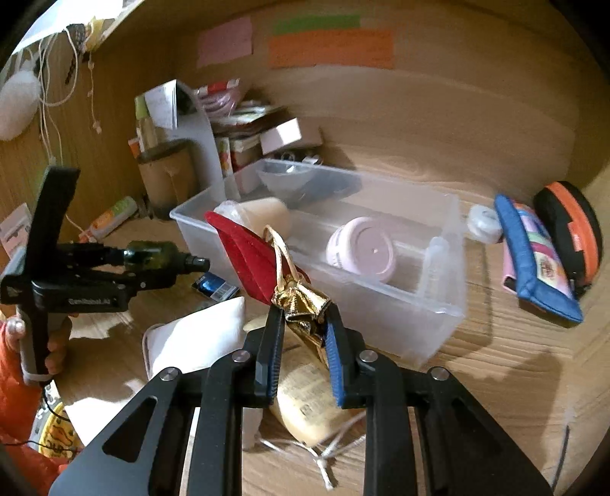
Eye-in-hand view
Query: If I'm looking through this camera, how far away is pixel 328,414?
A. 20.9 cm B. 11.3 cm C. 38.4 cm D. 6.2 cm
Result: B. 11.3 cm
Query: Check which of pixel 135,354 and pixel 296,420 is farther from the camera.
A. pixel 135,354 B. pixel 296,420
Result: A. pixel 135,354
Query: How far off is pixel 393,213 from whoever took this picture?
A. 54.4 cm B. 26.1 cm
Result: B. 26.1 cm
Query: Guess how far pixel 387,321 is from the lens.
A. 29.0 cm B. 14.1 cm C. 6.9 cm
Result: B. 14.1 cm
Query: Is pixel 419,205 or pixel 329,184 the nearer one?
A. pixel 329,184 B. pixel 419,205
Result: B. pixel 419,205
Query: what is distance between pixel 329,184 and pixel 328,414
A. 48.4 cm B. 12.3 cm C. 24.4 cm
Result: C. 24.4 cm
